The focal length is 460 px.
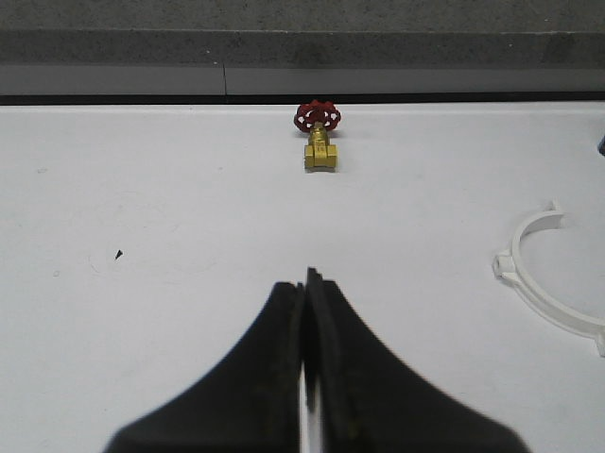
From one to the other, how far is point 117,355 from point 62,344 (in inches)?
1.73

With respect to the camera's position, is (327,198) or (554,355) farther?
(327,198)

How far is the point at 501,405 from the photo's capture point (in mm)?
327

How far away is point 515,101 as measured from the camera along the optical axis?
589 mm

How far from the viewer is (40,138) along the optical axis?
0.52 meters

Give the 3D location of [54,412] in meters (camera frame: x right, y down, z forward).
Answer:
(-0.171, 0.143, 0.321)

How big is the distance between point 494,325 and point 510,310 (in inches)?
0.83

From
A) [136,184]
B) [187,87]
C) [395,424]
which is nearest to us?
[395,424]

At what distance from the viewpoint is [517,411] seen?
32.4 centimetres

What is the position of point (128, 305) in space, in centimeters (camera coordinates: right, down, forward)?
(-14.3, 8.1, 37.9)

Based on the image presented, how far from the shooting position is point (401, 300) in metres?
0.39

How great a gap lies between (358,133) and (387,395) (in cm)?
48.6

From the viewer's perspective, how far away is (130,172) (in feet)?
1.60

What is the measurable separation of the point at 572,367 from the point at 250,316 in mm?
245

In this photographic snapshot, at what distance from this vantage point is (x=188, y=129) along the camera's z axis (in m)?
0.54

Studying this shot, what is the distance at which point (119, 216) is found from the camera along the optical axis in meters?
0.45

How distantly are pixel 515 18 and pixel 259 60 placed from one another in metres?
0.29

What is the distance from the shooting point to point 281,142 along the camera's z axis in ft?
1.72

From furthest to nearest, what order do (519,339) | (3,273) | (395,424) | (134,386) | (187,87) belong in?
(187,87), (3,273), (519,339), (134,386), (395,424)

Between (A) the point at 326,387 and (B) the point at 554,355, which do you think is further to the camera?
(B) the point at 554,355

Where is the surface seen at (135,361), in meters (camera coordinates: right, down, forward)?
(-0.125, 0.116, 0.347)

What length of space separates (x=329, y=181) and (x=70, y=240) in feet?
0.83

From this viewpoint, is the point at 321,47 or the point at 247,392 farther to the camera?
the point at 321,47
